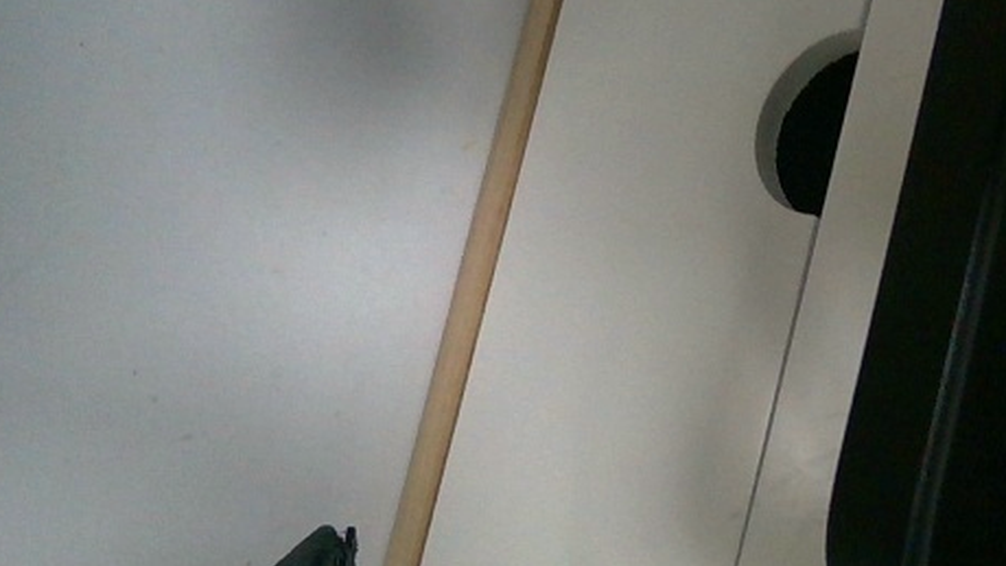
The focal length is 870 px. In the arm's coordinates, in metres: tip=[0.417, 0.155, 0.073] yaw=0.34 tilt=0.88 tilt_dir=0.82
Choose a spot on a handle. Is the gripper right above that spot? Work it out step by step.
Handle: pixel (956, 466)
Going straight down, the gripper lands at: (146, 348)
Offset right in the picture ~ 0.042 m
Offset up in the picture ~ 0.002 m
Picture right, in the arm's axes = (cos(yaw), sin(yaw)) = (cos(0.34), sin(0.34)) = (0.943, 0.333)
Picture up, in the arm's axes = (-sin(yaw), cos(yaw)) = (-0.333, 0.943)
Move = offset right * picture right + offset up * picture up = 0.042 * (0.943, 0.333) + 0.002 * (-0.333, 0.943) = (0.039, 0.016) m
New position = tip + move = (0.417, 0.155) + (0.039, 0.016) = (0.456, 0.171) m
Distance to move = sqrt(0.039**2 + 0.016**2) = 0.042 m
Lined up (within 0.02 m)? 0.042 >= 0.02, so no
